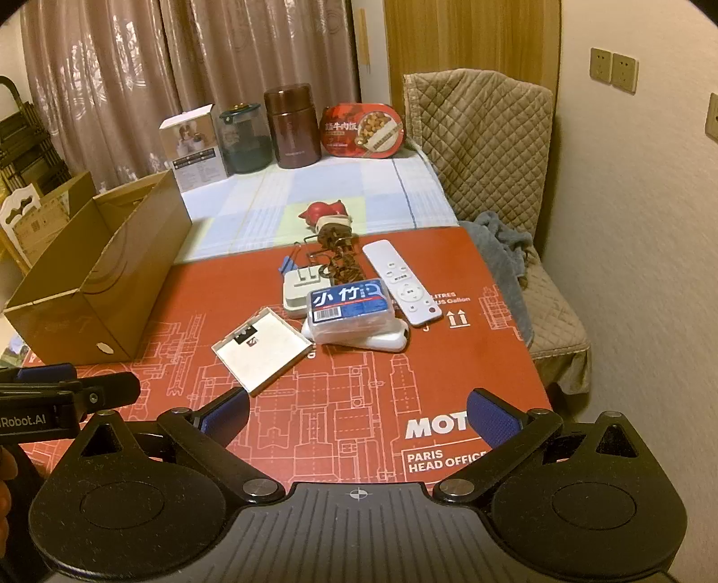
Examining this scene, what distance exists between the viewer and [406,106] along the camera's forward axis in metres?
0.713

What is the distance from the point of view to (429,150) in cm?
77.1

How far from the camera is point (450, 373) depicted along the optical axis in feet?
1.065

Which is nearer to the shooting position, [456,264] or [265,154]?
[456,264]

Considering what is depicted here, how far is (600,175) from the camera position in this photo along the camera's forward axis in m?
0.645

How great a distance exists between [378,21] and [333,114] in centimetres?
33.2

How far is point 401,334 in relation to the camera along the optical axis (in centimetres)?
34.7

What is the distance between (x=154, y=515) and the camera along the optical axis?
0.043 metres

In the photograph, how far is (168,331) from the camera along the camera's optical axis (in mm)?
406

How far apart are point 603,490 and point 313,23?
5.767 feet

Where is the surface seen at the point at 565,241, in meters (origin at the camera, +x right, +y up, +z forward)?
(0.634, 0.209, 0.870)

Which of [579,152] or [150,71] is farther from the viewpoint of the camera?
[150,71]

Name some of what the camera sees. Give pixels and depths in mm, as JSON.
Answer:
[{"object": "blue label", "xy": [348, 310], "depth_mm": 334}, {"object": "white remote", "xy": [402, 283], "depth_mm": 403}, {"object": "red toy", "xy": [326, 211], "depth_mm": 501}, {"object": "open cardboard box", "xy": [103, 278], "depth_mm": 324}, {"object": "flat white tray", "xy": [263, 348], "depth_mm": 371}, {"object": "padded chair", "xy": [485, 135], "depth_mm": 747}]

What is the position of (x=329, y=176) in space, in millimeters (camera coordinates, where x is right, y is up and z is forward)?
(-59, 283, 672)

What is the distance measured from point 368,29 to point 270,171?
61.6 cm

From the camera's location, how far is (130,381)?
159 mm

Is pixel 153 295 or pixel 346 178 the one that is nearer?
pixel 153 295

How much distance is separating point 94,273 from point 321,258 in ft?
1.029
